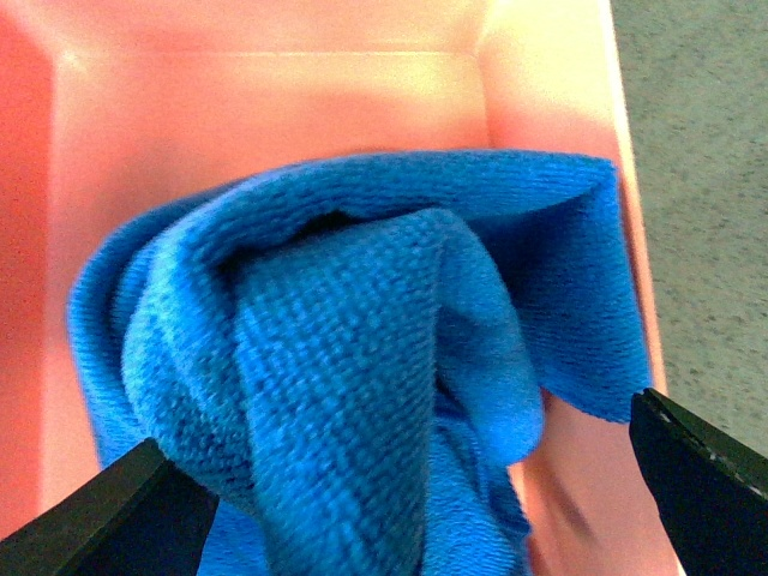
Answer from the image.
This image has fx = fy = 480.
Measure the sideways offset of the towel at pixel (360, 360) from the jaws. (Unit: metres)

0.011 metres left

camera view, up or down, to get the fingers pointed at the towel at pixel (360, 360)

Up

